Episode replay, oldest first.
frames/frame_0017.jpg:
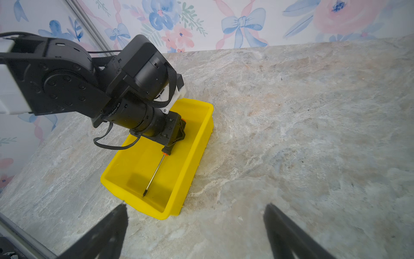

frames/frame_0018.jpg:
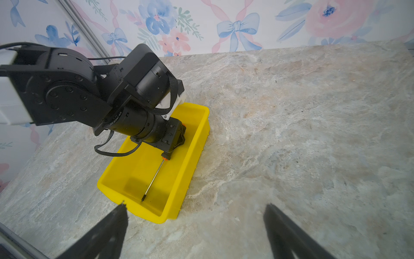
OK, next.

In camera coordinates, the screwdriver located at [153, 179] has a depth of 14.0in.
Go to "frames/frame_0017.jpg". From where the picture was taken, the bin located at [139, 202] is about 10.5in away.
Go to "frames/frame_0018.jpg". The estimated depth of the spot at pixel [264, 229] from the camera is 10.2in.
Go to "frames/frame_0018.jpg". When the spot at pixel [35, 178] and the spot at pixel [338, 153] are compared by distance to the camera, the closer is the spot at pixel [338, 153].
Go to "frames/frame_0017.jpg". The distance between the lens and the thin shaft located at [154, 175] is 14.1in.
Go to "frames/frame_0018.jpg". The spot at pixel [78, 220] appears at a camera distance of 13.9in.
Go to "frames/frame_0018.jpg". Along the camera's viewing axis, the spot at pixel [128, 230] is 12.4in out.
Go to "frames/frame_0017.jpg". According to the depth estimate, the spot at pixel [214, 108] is 16.8in from the camera.
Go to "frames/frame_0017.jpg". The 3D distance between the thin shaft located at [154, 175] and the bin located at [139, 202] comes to 3.7in.
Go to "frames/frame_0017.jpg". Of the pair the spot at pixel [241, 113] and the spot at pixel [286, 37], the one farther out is the spot at pixel [286, 37].
